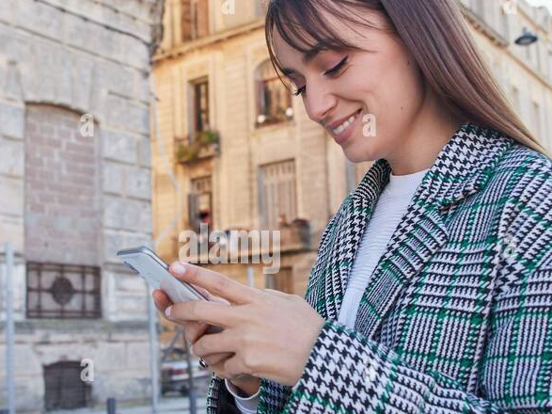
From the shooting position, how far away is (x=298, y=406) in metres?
0.98

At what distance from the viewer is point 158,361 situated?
16865mm

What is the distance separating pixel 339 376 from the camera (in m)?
0.99

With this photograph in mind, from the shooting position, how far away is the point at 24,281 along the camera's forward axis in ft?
45.3

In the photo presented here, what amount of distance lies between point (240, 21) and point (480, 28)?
28.4ft

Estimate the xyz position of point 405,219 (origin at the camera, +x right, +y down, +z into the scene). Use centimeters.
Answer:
(21, 2, 130)

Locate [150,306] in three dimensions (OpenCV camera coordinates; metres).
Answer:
(-2.57, 2.03, 15.72)

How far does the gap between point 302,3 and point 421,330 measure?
1.97ft

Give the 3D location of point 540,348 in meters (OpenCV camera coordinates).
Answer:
(0.35, 0.19, 1.03)

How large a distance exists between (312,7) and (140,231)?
15256 mm

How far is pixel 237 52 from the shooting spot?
30080mm

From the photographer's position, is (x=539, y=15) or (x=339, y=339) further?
(x=539, y=15)

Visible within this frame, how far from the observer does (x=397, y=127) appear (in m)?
1.37

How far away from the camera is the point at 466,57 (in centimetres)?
137

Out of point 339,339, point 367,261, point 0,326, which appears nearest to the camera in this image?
point 339,339

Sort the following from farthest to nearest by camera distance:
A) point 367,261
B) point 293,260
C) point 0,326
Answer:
1. point 293,260
2. point 0,326
3. point 367,261

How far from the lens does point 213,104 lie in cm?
3043

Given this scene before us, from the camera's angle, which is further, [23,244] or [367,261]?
[23,244]

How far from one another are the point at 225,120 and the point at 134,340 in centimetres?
1561

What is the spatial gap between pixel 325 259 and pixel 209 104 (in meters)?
29.7

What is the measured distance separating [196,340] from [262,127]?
28.0m

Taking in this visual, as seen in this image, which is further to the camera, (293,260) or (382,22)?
(293,260)

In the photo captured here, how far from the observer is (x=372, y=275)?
52.1 inches
